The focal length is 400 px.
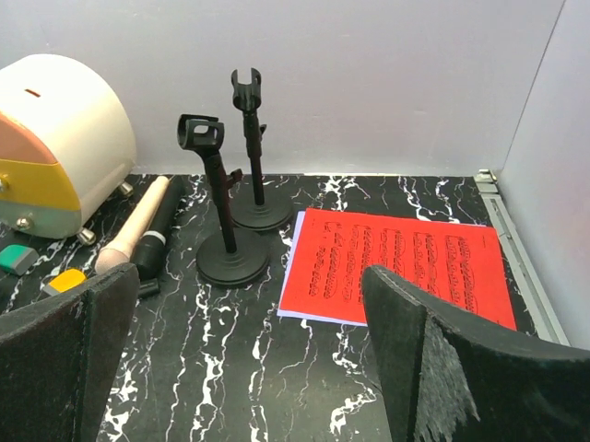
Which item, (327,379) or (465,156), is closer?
(327,379)

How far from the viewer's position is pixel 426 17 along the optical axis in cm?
59.0

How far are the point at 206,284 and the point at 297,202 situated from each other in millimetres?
222

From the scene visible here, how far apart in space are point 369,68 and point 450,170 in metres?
0.247

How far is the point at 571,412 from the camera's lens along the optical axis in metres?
0.055

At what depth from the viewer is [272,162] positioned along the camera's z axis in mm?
762

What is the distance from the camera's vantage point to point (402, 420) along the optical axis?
0.109m

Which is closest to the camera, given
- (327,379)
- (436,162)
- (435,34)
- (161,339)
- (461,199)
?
(327,379)

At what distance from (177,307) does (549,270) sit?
20.72 inches

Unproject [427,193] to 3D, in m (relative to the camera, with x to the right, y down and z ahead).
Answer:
(0.227, -0.047, 0.707)

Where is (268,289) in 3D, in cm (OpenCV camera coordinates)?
(-3.8, 9.7, 56.4)

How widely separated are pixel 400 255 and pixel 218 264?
26.9 cm

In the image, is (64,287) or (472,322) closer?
(472,322)

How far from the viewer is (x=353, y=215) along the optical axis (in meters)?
0.673

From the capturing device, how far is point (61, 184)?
1.704 ft

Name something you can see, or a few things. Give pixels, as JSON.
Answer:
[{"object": "red page", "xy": [398, 262]}]

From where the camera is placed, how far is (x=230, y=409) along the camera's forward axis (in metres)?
0.443

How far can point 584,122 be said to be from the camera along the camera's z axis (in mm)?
519
